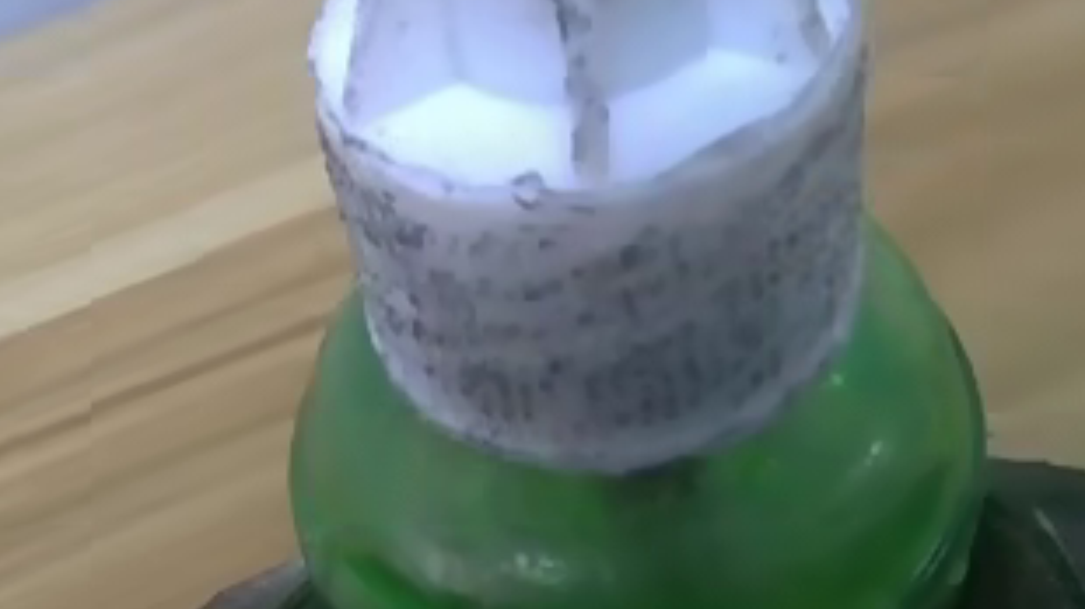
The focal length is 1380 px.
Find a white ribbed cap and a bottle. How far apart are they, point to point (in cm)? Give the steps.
White ribbed cap: at (589, 40), depth ≈ 5.8 cm
Bottle: at (635, 453), depth ≈ 6.6 cm
Gap across the image ≈ 1.7 cm
Depth gap = 6.6 − 5.8 = 0.8 cm
Distance = √(gap across the image² + depth gap²) = √(1.7² + 0.8²) = 1.9 cm
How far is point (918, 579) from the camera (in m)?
0.077
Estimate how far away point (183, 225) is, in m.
0.153
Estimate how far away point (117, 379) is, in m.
0.137
